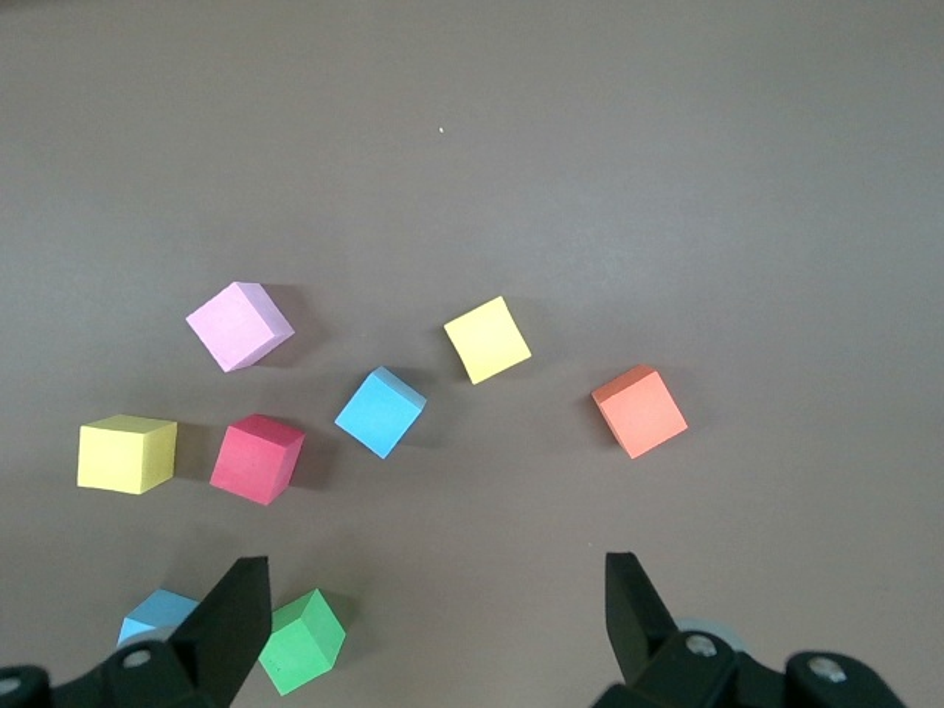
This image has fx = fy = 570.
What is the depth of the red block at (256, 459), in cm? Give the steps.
Physical size ≈ 7.8 cm
Edge pixels: (243, 495), (272, 419)
Apparent size = √((272 - 243)² + (495 - 419)²) = 81 px
Distance from the camera = focal length × physical size / apparent size = 570 × 7.8 / 81 = 54.9 cm
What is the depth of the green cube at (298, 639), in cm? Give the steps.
Physical size ≈ 7.6 cm
Edge pixels: (281, 608), (318, 674)
Apparent size = √((318 - 281)² + (674 - 608)²) = 76 px
Distance from the camera = focal length × physical size / apparent size = 570 × 7.6 / 76 = 57.0 cm
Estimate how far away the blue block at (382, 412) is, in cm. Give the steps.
Physical size ≈ 5.9 cm
Edge pixels: (355, 392), (406, 430)
Apparent size = √((406 - 355)² + (430 - 392)²) = 64 px
Distance from the camera = focal length × physical size / apparent size = 570 × 5.9 / 64 = 52.5 cm
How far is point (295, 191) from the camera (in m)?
0.576
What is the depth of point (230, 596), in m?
0.126
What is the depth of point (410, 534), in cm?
60.6
